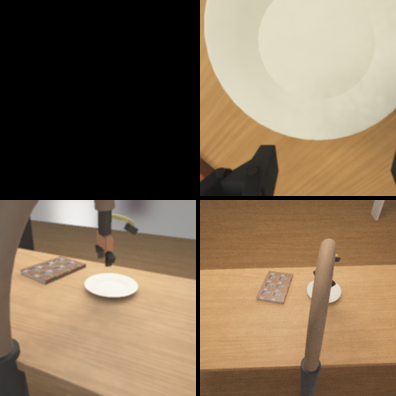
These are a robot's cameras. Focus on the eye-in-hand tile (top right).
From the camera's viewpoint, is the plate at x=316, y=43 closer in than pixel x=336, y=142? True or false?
true
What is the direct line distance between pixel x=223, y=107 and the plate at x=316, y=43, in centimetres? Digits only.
14
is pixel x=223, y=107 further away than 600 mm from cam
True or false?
false
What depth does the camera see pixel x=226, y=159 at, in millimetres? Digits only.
297
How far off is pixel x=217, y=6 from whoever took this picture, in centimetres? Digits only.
19
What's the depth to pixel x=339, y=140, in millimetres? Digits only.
261
